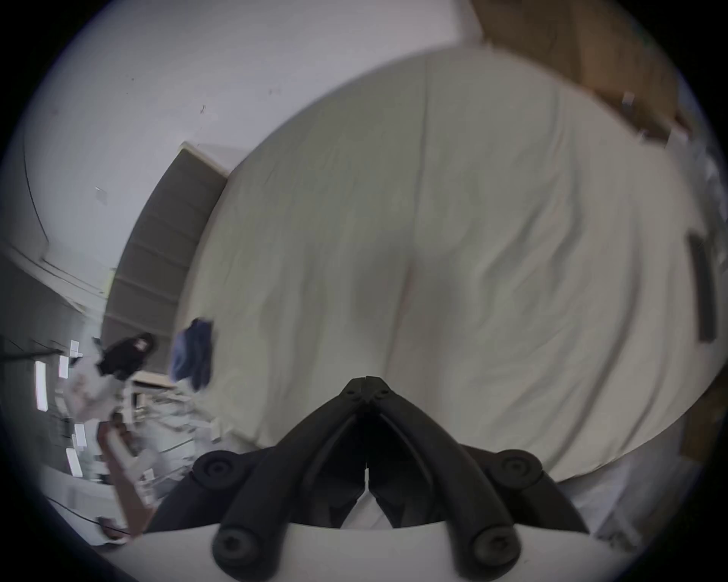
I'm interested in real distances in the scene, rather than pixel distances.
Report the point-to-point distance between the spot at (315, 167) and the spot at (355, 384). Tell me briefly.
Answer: ~50.9 cm
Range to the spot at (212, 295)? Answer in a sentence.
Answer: Its depth is about 52.4 cm.
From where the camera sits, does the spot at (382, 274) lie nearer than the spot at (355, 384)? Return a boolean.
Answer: False
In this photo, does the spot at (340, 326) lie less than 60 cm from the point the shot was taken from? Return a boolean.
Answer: True
